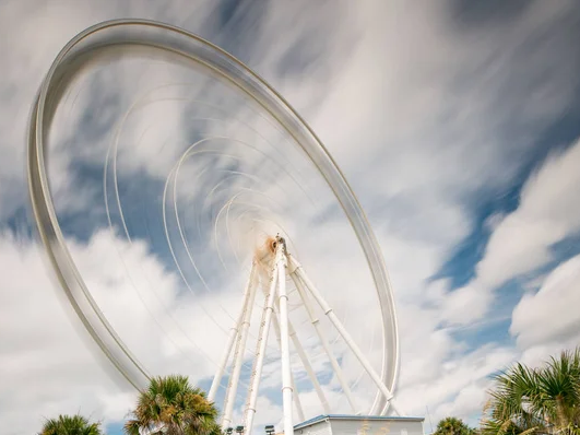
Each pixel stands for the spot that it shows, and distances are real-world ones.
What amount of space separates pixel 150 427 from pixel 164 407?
0.82 metres

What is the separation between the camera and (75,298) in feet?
51.7

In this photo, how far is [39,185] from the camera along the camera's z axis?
15.8 meters

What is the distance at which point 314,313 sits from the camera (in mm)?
28298

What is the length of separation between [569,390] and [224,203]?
20.5 meters

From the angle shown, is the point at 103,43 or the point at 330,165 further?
the point at 330,165

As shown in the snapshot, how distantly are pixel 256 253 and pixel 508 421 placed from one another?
2126 cm

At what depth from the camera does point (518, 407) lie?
27.0 ft

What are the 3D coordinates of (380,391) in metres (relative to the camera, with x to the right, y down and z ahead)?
(5.98, 11.47, 27.55)

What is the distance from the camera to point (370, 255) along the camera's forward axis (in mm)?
31162

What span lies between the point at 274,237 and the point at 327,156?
6472 mm

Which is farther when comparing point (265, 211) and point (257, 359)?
point (265, 211)

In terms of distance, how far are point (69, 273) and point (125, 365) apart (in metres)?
4.19

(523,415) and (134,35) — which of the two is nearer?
(523,415)

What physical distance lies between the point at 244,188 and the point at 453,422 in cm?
3690

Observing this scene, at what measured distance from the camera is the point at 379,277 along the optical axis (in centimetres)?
3141

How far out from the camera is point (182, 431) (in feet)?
45.3

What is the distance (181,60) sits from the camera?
2246 cm

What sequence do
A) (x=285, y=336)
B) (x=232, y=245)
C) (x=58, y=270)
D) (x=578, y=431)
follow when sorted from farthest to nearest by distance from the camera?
(x=232, y=245)
(x=285, y=336)
(x=58, y=270)
(x=578, y=431)

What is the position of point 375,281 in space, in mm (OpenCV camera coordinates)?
(6401, 4795, 31397)

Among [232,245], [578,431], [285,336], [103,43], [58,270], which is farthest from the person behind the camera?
[232,245]

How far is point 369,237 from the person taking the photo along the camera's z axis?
3113 cm

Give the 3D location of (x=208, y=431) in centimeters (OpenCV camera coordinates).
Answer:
(-283, 739, 1448)
